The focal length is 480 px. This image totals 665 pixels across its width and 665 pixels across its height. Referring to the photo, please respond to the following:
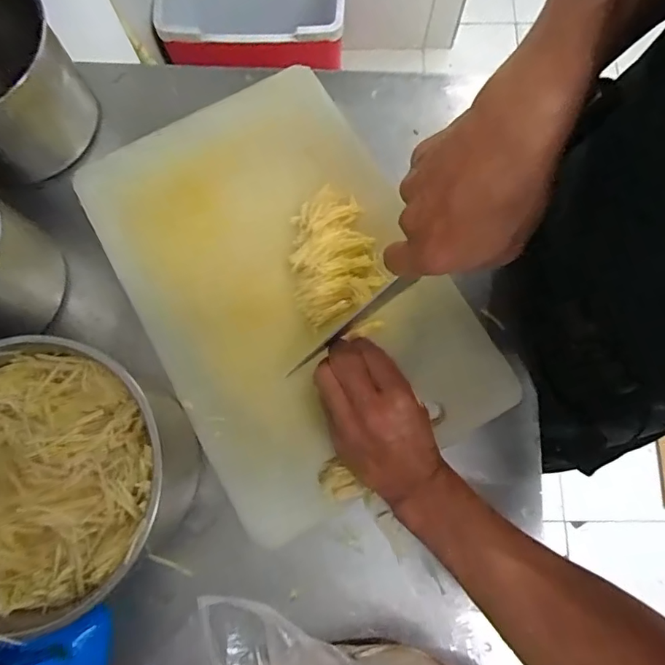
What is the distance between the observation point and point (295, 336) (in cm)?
42.2

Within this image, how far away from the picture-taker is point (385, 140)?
0.47 meters

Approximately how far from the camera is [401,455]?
0.34 meters

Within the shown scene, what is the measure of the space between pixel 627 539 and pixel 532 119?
127.6cm

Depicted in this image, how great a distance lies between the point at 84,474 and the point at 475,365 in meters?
0.31

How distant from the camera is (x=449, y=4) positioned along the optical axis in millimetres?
1385

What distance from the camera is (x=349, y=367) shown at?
35.1cm

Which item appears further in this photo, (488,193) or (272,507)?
(272,507)

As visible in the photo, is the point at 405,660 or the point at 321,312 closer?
the point at 405,660

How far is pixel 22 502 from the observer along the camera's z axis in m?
0.31

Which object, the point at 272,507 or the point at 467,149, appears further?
the point at 272,507

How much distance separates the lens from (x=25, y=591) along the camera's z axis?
30.0cm

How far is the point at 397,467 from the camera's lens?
344 millimetres

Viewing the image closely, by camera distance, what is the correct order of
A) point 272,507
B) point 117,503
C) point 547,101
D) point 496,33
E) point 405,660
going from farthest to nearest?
point 496,33 > point 272,507 > point 405,660 > point 117,503 > point 547,101

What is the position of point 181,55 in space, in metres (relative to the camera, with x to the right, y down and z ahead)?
(-0.363, -0.669, 1.146)

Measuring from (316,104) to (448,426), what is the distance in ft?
1.09

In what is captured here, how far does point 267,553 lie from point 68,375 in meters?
0.20

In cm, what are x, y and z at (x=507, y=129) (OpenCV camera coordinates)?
(9.2, -10.7, 24.9)

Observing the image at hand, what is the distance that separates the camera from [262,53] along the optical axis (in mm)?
1147

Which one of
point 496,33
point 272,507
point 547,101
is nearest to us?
point 547,101

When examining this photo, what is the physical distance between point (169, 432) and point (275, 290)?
0.15 metres

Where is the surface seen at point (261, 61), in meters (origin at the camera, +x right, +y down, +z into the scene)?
(-0.174, -0.662, 1.162)

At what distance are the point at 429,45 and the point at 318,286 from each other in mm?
1433
